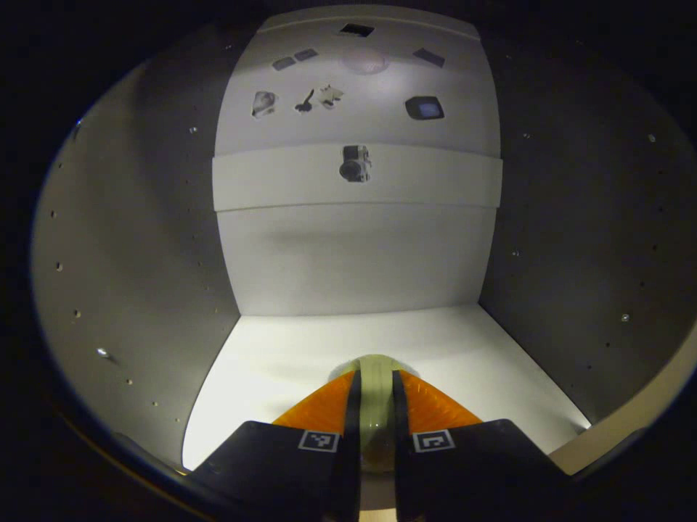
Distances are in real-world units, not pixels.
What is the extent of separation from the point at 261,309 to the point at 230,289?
6.0 centimetres

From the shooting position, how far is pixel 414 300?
0.33 m

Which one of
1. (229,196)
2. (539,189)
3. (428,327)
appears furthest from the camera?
(428,327)

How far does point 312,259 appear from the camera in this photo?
0.976ft

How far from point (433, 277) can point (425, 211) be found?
10.9cm

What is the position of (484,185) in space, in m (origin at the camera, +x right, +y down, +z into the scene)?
(0.178, -0.116, 0.256)

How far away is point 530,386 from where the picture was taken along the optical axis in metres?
0.16

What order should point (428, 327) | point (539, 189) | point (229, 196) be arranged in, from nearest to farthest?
1. point (539, 189)
2. point (229, 196)
3. point (428, 327)

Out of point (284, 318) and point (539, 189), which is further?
point (284, 318)

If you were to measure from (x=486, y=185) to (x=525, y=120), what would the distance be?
0.402 feet

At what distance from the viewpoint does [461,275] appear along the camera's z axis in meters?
0.32

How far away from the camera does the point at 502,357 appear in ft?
0.71

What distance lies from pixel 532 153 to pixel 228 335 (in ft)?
1.51

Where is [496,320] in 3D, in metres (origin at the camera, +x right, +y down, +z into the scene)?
(0.215, 0.100, 0.281)

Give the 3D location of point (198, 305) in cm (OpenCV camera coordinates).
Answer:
(-16.3, 5.3, 20.8)

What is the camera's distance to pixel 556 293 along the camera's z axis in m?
0.17

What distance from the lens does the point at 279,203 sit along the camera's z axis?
26.5 centimetres

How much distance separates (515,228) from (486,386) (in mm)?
221

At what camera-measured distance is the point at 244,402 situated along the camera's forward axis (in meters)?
0.18

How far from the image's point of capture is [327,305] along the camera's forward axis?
0.33m

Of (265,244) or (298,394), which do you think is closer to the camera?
(298,394)

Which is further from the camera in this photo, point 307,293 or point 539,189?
point 307,293

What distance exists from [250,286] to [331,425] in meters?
0.28
